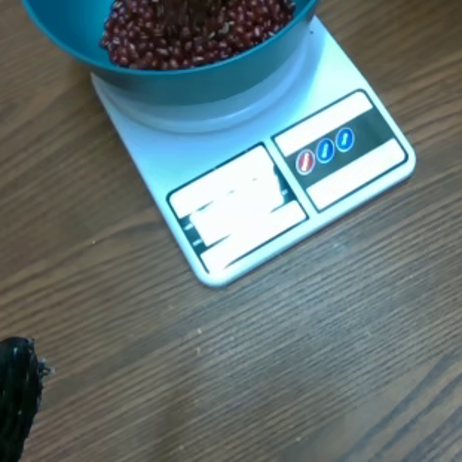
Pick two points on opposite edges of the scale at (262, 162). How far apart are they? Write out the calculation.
True span ≈ 15.0 cm
Opposite edges: (149, 186), (354, 66)
Span in the image = √((354 - 149)² + (186 - 66)²) = 238 px
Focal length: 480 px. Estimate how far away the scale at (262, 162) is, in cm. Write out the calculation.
Distance from the camera = focal length · true span / span in the image = 480 · 15.0 / 238 = 30.3 cm
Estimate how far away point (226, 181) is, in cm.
29.0
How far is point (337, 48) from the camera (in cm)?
31.7
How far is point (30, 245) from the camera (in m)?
0.302
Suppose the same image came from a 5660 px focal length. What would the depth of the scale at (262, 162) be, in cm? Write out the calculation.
Distance from the camera = focal length · true span / span in the image = 5660 · 15.0 / 238 = 356.7 cm
